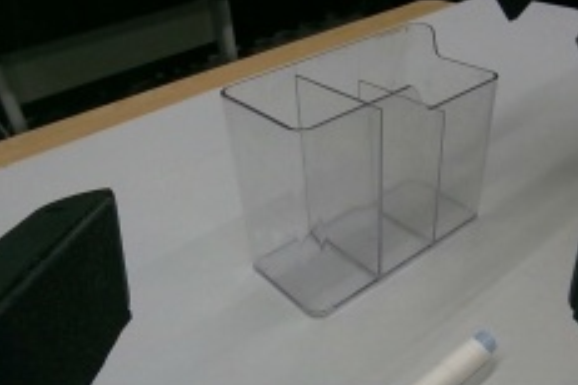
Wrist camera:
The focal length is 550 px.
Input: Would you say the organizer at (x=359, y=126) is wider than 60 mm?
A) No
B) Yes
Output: B) Yes
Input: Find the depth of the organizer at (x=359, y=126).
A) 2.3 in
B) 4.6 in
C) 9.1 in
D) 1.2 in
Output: C) 9.1 in
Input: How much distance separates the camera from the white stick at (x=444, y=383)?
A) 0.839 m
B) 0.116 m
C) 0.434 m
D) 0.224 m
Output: D) 0.224 m
